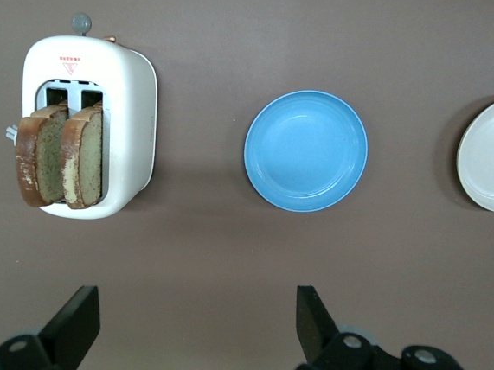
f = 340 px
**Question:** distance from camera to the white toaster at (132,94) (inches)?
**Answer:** 16.1 in.

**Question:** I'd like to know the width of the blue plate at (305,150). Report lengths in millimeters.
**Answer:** 199 mm.

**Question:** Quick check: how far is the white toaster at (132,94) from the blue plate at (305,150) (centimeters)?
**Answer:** 29.8 cm.

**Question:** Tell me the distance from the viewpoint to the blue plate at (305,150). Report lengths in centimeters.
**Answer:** 55.7 cm.

